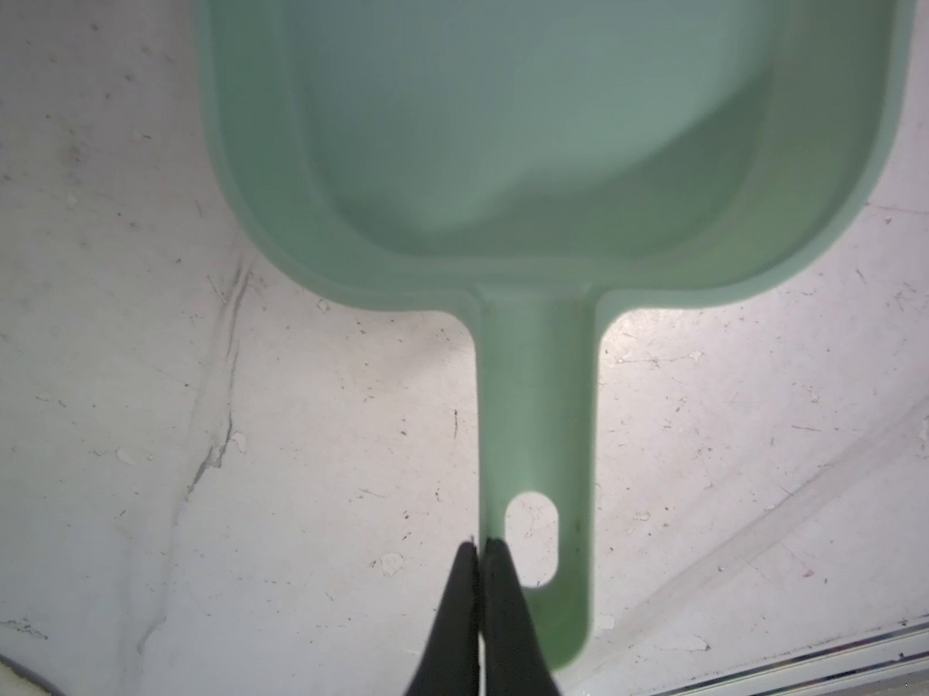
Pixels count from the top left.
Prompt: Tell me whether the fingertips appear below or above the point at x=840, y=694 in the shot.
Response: In the shot, the fingertips are above the point at x=840, y=694.

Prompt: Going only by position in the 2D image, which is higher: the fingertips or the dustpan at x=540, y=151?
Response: In the 2D image, the dustpan at x=540, y=151 appears higher than the fingertips.

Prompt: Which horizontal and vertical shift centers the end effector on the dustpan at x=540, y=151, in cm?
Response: Pointing the fingers straight at the dustpan at x=540, y=151 calls for a shift of 1.8 cm to the right and 8.3 cm up.

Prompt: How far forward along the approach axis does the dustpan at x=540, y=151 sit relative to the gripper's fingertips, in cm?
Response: Along the tool axis, the dustpan at x=540, y=151 sits beyond the tool tip by 6.7 cm.

